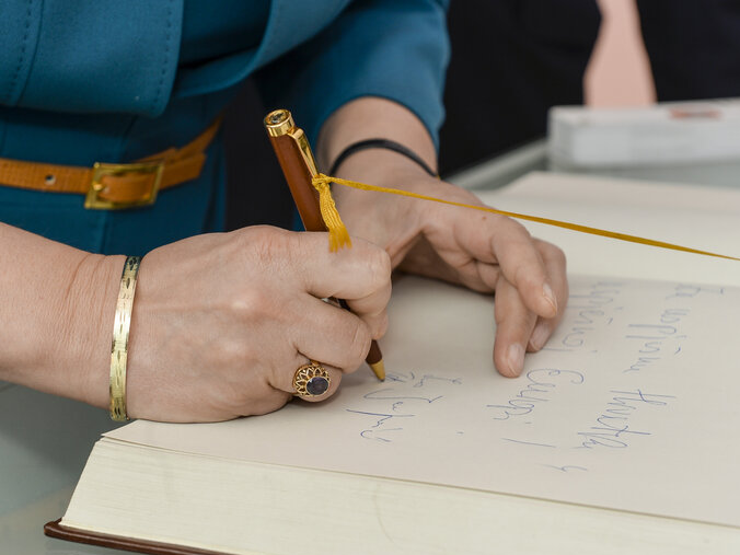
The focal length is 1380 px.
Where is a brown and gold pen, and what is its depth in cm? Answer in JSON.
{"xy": [304, 191], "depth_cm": 54.1}
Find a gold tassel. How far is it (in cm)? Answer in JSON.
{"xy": [331, 214], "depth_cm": 53.8}
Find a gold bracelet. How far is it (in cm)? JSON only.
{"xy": [123, 338], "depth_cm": 53.8}
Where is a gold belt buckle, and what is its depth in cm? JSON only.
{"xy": [119, 172], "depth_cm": 72.1}
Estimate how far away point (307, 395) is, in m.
0.548
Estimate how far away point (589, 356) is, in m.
0.598
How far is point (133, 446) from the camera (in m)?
0.509
